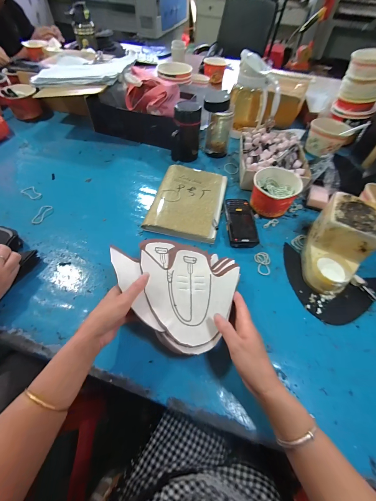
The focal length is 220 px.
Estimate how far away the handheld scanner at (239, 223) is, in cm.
53.8
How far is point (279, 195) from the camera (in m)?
0.527
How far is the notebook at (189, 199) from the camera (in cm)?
58.0
